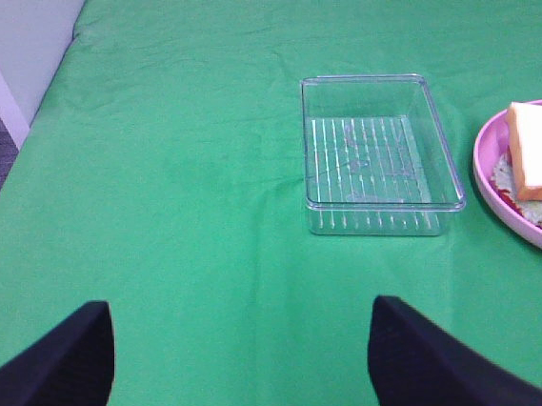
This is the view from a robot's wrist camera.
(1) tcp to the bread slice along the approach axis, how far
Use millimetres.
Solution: ~348 mm
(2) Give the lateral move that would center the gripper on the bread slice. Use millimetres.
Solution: 278 mm to the right
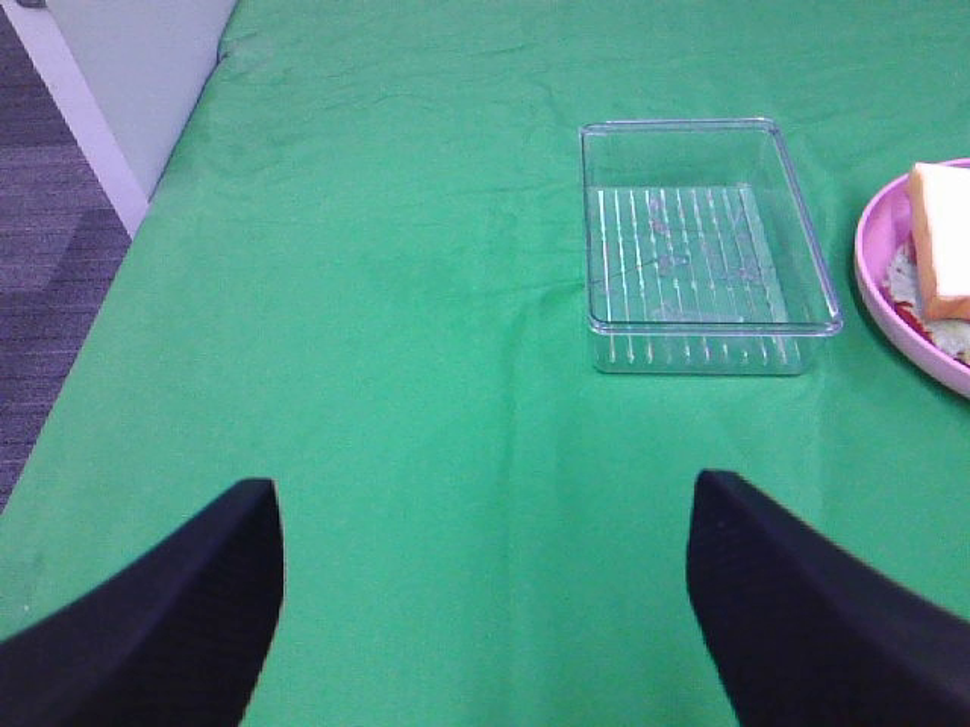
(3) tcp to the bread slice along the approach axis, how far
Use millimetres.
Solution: ~348 mm
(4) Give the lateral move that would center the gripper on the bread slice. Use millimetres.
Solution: 278 mm to the right
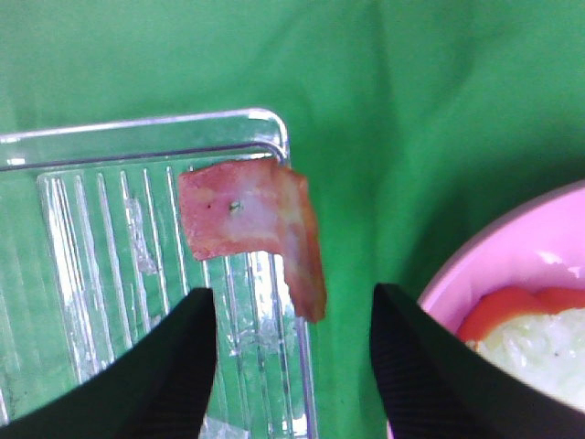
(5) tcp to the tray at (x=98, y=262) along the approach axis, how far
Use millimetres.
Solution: ~97 mm
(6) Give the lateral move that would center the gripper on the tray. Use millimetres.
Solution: 93 mm to the left
